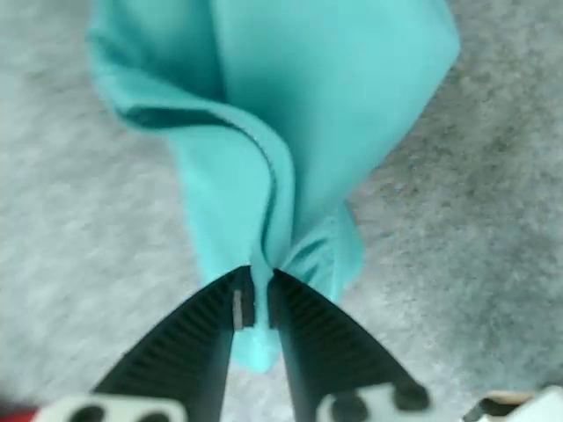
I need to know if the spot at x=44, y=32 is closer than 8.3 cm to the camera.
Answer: no
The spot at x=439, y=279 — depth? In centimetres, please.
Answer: About 17.9 cm from the camera.
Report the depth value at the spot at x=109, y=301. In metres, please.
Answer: Somewhere near 0.188 m.
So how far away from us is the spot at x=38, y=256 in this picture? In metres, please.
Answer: It's 0.179 m away.
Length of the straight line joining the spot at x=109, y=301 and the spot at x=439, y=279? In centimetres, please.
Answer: About 15.3 cm, straight-line.
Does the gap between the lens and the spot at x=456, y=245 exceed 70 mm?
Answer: yes
